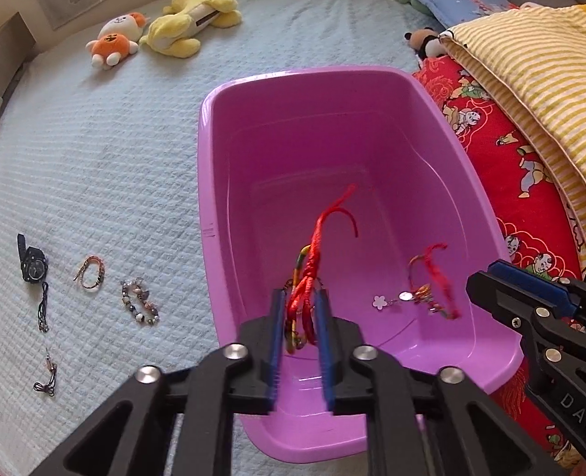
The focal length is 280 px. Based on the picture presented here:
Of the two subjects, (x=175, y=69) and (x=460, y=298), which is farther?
(x=175, y=69)

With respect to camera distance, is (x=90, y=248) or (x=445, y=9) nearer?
(x=90, y=248)

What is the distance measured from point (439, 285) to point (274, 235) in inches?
9.22

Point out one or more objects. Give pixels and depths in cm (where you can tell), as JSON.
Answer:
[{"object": "woven bracelet", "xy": [90, 272]}, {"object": "beaded bracelet", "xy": [140, 303]}, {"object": "pale blue bedspread", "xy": [82, 176], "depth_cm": 43.5}, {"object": "watch", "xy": [33, 264]}, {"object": "red braided cord bracelet", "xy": [306, 282]}, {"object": "purple tub", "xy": [225, 176]}]

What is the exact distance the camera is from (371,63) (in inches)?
20.68

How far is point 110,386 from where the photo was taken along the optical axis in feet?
1.064

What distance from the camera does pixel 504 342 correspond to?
0.197m

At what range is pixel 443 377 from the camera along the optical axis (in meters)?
0.064

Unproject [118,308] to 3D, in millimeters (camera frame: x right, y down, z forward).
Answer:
(-266, 109, 364)

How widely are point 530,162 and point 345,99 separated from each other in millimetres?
233

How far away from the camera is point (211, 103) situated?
0.255 metres

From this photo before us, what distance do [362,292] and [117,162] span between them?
0.480 metres

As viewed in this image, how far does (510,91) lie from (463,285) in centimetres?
22.4

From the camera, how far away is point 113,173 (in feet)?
1.430

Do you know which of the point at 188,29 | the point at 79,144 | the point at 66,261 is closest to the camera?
the point at 66,261

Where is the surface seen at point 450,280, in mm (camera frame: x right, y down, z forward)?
(182, 51, 290)

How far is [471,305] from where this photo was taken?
0.253m

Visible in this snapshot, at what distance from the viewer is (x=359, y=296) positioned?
1.235 feet
